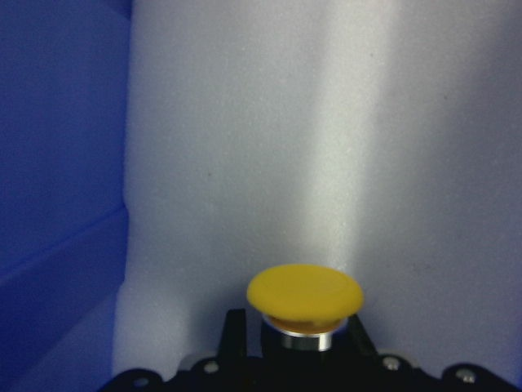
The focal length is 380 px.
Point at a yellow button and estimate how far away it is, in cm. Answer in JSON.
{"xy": [305, 297], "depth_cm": 15.2}
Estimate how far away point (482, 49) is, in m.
0.158
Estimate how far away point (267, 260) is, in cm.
17.8
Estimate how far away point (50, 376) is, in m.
0.132
